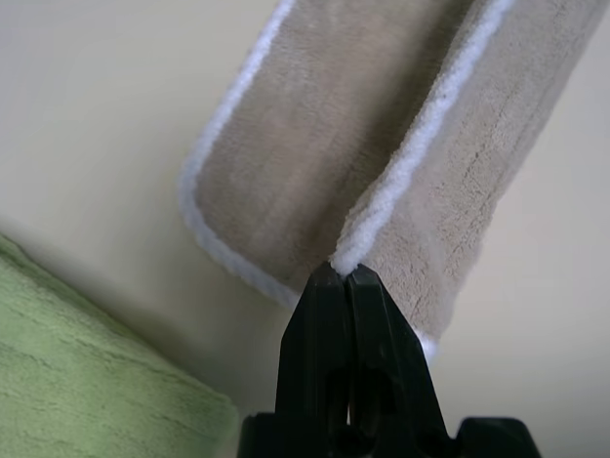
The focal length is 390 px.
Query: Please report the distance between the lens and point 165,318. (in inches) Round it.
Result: Roughly 8 in.
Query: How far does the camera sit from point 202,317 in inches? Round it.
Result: Its depth is about 8 in.
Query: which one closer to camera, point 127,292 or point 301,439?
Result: Point 301,439 is in front.
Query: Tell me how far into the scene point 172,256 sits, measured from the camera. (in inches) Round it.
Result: Roughly 8 in.
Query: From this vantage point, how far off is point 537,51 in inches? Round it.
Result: Its depth is about 8 in.
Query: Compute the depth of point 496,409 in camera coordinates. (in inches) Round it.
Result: I'd estimate 7 in.
